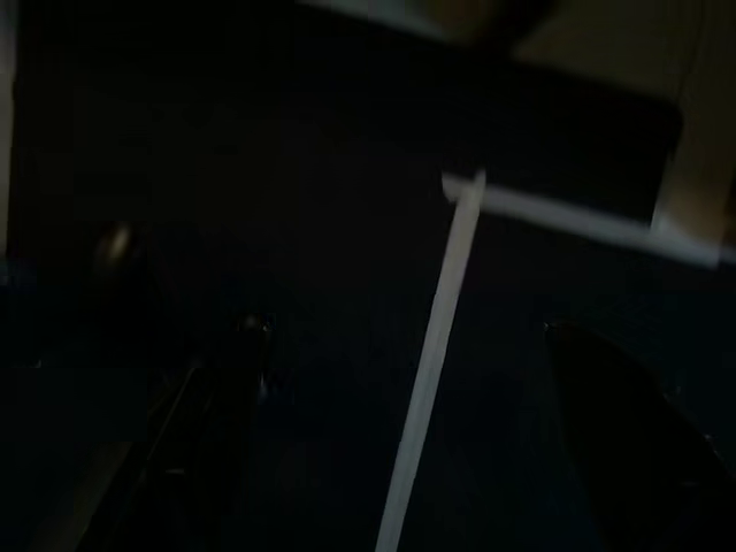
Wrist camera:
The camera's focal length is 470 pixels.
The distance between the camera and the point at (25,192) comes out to 64 centimetres.
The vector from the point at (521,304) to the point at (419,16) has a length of 45 centimetres.
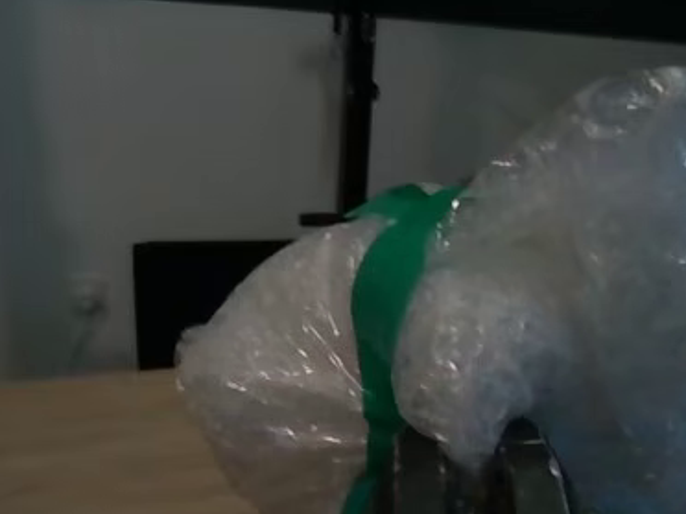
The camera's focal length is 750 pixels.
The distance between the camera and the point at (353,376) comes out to 11 centimetres.
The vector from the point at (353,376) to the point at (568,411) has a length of 3 centimetres.
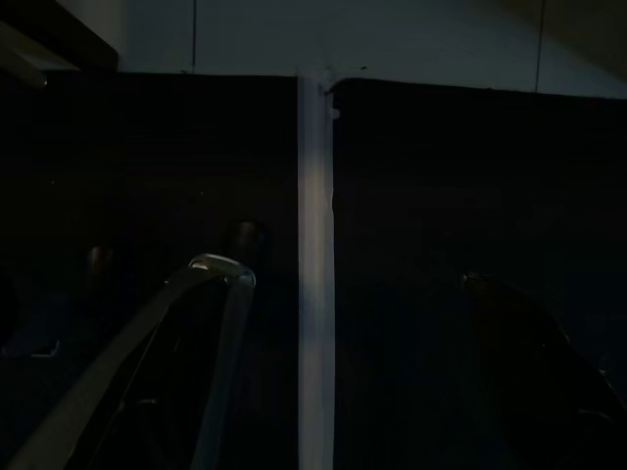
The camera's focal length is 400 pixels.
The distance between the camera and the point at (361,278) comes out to 68 centimetres.
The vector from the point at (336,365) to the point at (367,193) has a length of 31 centimetres.
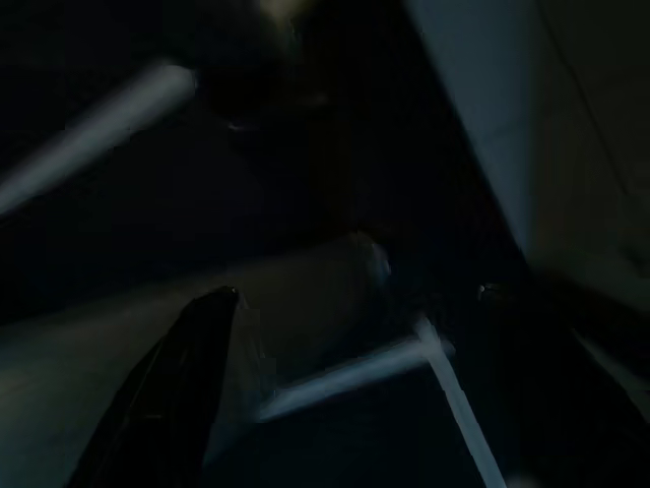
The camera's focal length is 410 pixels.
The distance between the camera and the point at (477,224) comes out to 70 centimetres.
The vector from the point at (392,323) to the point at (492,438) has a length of 27 centimetres.
